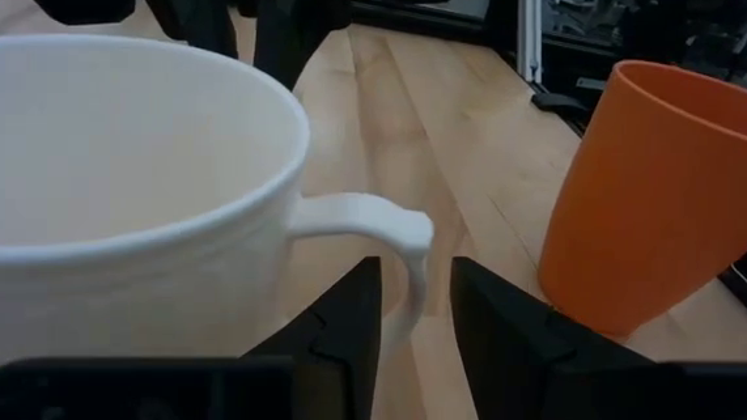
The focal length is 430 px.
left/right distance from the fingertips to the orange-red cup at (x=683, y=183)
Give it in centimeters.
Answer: Best guess: 8.7 cm to the right.
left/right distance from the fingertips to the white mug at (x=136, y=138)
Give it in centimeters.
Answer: Best guess: 8.4 cm to the left.
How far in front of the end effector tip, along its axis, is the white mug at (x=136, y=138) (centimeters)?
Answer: Approximately 2.8 cm.
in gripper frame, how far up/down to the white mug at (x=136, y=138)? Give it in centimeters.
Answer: It's 3.2 cm up.
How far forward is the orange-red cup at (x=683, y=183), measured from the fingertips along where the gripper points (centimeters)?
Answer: Still 3.4 cm.
